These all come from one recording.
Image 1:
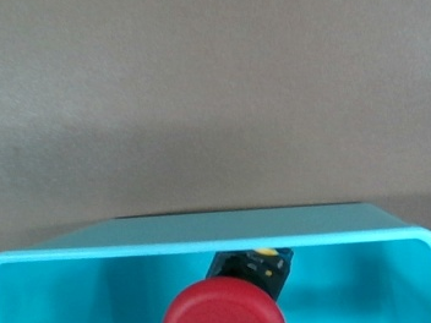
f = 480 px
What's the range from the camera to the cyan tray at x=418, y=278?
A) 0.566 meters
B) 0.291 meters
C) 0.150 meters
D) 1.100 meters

C

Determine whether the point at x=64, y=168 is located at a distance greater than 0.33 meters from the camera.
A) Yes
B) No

B

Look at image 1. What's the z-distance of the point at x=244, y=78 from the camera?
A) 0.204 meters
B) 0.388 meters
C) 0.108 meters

A

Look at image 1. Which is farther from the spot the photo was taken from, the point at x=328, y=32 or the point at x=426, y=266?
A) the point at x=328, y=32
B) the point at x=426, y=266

A

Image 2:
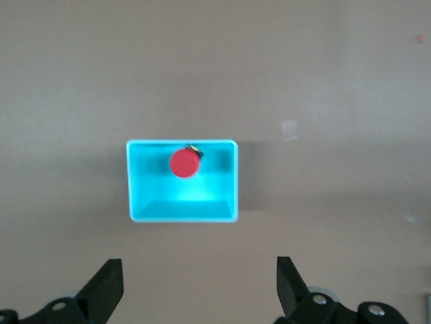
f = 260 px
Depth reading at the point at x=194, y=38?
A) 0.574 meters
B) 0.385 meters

B

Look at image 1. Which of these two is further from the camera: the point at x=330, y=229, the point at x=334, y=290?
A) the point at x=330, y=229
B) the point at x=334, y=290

B

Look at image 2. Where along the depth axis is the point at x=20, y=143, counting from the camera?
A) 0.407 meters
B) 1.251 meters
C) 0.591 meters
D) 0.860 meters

A

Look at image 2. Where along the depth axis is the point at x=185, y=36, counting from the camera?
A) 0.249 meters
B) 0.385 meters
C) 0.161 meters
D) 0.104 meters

B

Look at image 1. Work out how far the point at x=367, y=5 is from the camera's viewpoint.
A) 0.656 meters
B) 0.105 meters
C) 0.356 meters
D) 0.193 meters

D

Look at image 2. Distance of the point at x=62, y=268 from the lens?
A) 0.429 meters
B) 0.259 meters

A

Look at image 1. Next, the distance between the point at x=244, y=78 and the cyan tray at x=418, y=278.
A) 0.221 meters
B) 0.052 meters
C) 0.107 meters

C

